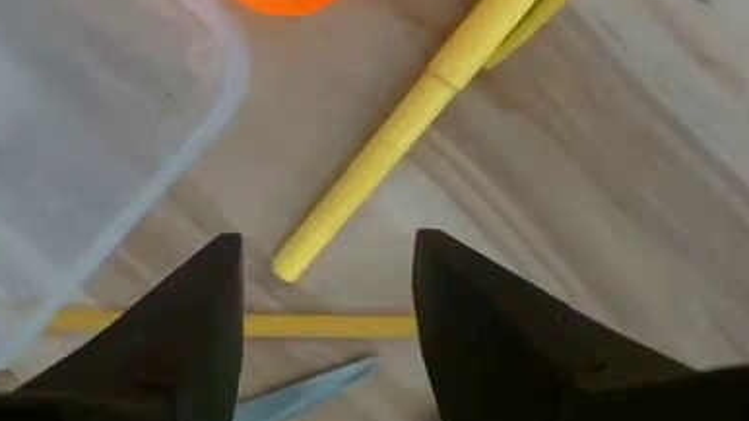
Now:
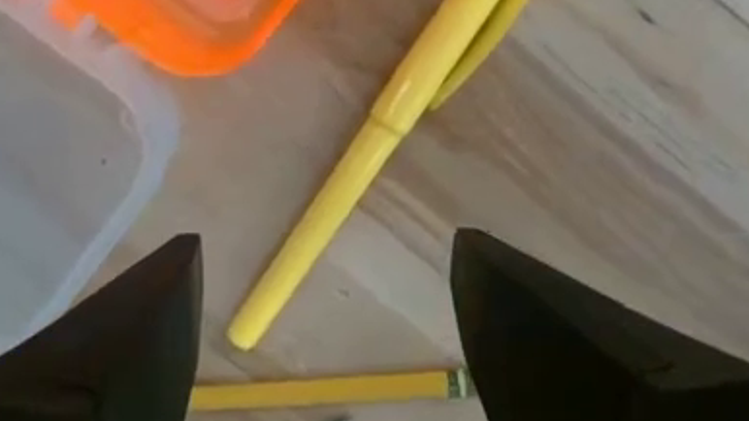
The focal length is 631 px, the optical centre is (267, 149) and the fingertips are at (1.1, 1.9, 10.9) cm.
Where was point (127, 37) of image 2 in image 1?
out of view
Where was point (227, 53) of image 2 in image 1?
out of view
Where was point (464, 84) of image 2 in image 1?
[520, 47]
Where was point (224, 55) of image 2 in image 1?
out of view
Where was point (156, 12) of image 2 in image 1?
out of view
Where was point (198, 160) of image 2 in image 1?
[265, 96]
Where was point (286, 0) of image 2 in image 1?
out of view
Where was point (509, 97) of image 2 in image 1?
[561, 64]
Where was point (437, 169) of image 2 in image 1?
[486, 128]
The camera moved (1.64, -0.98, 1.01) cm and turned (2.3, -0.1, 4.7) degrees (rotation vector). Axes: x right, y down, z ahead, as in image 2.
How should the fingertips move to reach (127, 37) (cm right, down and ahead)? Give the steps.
Match in image 1: out of view, so can't triangulate
Depth ~ 14.6 cm
Right of the camera = (x - centre x) * depth / focal length = (127 - 267) * 14.6 / 631 = -3.2 cm
Down from the camera = (y - centre y) * depth / focal length = (37 - 149) * 14.6 / 631 = -2.6 cm
Offset = (right, down, depth) - fingertips = (-3.2, -2.6, 14.6) - (1.1, 1.9, 10.9) = (-4.3, -4.5, 3.7) cm
Would the fingertips close on that exact spot? no
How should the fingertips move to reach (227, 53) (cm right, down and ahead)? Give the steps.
Match in image 1: out of view, so can't triangulate
Depth ~ 15.7 cm
Right of the camera = (x - centre x) * depth / focal length = (227 - 267) * 15.7 / 631 = -1.0 cm
Down from the camera = (y - centre y) * depth / focal length = (53 - 149) * 15.7 / 631 = -2.4 cm
Offset = (right, down, depth) - fingertips = (-1.0, -2.4, 15.7) - (1.1, 1.9, 10.9) = (-2.1, -4.3, 4.8) cm
Would the fingertips close on that exact spot? no
